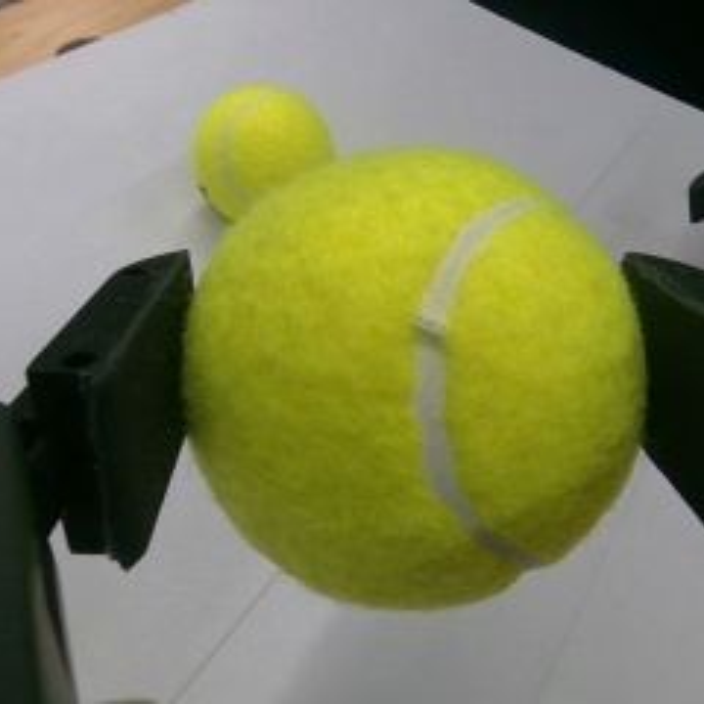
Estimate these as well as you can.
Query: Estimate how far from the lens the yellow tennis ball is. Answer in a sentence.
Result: The camera is 7.7 cm from the yellow tennis ball.
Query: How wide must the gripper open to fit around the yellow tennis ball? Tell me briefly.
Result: The yellow tennis ball: about 6.6 cm.
